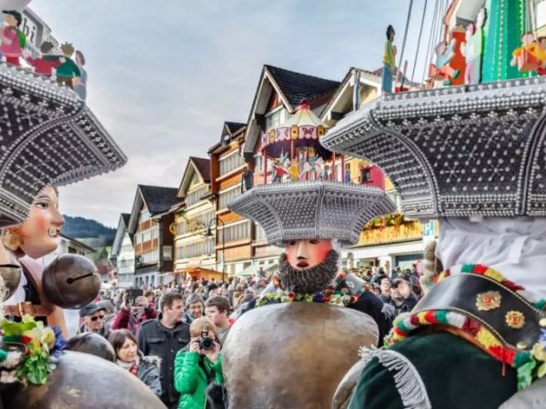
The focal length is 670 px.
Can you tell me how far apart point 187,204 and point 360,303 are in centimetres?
4708

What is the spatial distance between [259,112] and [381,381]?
29.7 metres

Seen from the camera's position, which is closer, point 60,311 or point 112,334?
point 60,311

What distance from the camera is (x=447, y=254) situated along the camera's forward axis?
2.35 meters

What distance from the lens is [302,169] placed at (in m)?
5.03

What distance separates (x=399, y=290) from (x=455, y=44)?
601 centimetres

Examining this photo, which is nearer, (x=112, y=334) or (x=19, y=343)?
(x=19, y=343)

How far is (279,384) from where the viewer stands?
3.61m

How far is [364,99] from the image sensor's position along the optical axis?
21.3 meters

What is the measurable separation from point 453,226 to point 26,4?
163 centimetres

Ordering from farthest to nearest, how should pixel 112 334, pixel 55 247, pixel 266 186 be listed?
pixel 112 334 > pixel 266 186 > pixel 55 247

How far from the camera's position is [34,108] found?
6.19ft

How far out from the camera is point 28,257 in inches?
142

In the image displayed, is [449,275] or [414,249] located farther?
[414,249]

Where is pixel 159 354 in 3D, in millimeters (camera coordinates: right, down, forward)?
(-989, 1318, 5901)

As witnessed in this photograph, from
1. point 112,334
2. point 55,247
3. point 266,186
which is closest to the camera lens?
point 55,247

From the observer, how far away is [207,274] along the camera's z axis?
134 feet

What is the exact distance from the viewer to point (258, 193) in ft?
14.5

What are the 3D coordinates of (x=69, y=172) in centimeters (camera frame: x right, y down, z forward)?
(-67, -11, 226)

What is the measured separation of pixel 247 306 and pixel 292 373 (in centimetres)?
152

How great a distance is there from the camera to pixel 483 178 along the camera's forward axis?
2.20m

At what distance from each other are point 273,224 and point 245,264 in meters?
33.5

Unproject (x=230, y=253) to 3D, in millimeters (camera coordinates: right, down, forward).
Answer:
(-2546, 2946, 40569)
